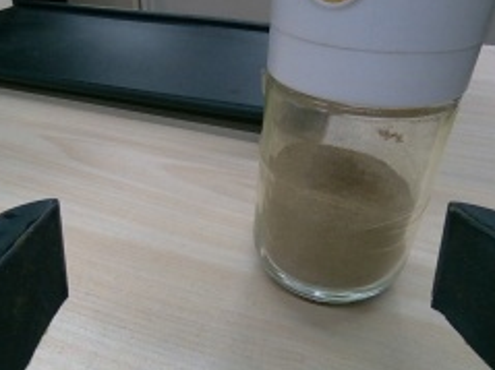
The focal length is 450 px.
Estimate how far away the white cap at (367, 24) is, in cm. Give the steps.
Physical size ≈ 5.4 cm
Edges: (272, 24), (485, 24)
Apparent size = 485 − 272 = 213 px
Distance = focal length × physical size / apparent size = 450 × 5.4 / 213 = 11.4 cm
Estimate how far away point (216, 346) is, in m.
0.154
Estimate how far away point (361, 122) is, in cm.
12.3
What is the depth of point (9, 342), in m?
0.073
